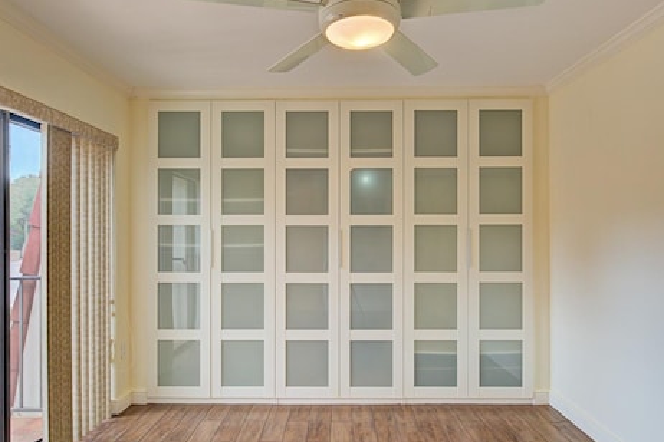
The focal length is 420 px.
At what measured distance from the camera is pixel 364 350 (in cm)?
349

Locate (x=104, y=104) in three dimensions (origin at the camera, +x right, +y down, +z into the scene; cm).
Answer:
(-167, -86, 313)

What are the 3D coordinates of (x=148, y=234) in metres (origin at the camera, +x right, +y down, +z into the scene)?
(-1.50, 0.11, 3.52)

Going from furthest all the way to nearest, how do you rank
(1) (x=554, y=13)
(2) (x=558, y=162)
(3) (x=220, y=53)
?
(2) (x=558, y=162)
(3) (x=220, y=53)
(1) (x=554, y=13)

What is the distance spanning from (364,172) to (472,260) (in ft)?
3.72

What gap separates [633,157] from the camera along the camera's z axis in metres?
2.41

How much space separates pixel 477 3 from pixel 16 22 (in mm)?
2313

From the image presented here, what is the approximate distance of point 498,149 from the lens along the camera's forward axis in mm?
3432

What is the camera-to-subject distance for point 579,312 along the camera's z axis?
2997 mm

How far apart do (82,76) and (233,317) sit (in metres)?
2.07

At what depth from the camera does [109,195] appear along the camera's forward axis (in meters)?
3.24

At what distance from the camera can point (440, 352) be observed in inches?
137

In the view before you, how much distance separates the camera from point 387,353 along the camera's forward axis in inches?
137

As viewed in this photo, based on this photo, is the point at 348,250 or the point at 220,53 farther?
the point at 348,250

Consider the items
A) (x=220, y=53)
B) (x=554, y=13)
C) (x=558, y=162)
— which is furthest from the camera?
(x=558, y=162)

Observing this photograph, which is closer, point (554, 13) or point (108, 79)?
point (554, 13)

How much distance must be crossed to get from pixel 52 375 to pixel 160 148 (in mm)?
1796

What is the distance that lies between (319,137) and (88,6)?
70.4 inches

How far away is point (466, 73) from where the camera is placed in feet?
10.1

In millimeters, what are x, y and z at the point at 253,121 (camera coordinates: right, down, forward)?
(-644, -830, 3497)

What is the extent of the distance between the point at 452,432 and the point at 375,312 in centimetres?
101

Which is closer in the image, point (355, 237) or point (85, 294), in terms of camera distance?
point (85, 294)

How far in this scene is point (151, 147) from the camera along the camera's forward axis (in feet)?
11.5
